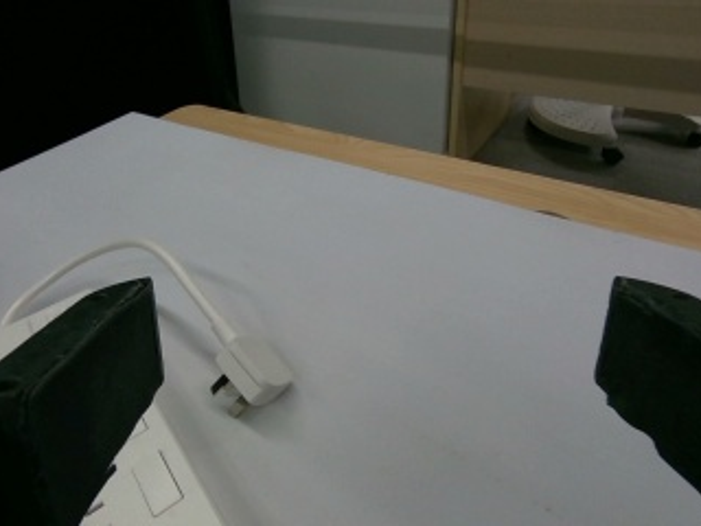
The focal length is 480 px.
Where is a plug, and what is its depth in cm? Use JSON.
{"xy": [255, 378], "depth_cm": 24.4}
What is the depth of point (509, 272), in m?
0.340
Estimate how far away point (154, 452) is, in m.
0.223
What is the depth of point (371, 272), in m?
0.351
